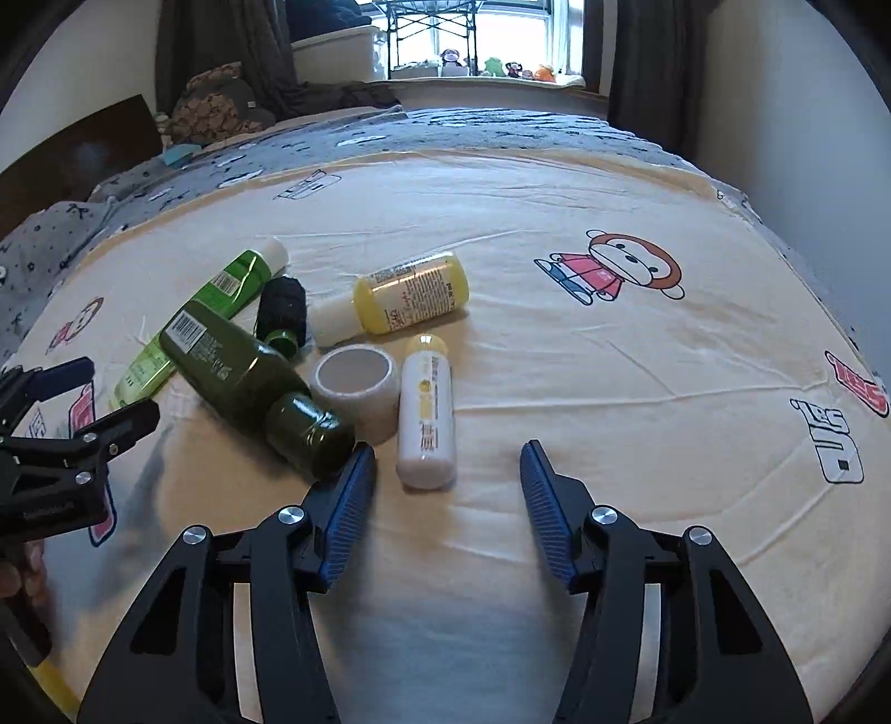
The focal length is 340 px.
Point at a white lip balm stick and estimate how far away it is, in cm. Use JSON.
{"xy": [425, 463], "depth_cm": 10.8}
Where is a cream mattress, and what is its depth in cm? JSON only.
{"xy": [685, 388], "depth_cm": 14.0}
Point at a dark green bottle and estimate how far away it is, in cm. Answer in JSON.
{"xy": [243, 378], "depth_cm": 10.1}
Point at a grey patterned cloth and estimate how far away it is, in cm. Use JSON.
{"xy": [527, 129], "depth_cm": 52.6}
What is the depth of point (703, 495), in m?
0.103
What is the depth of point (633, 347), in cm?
16.0
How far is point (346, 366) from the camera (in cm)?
13.0
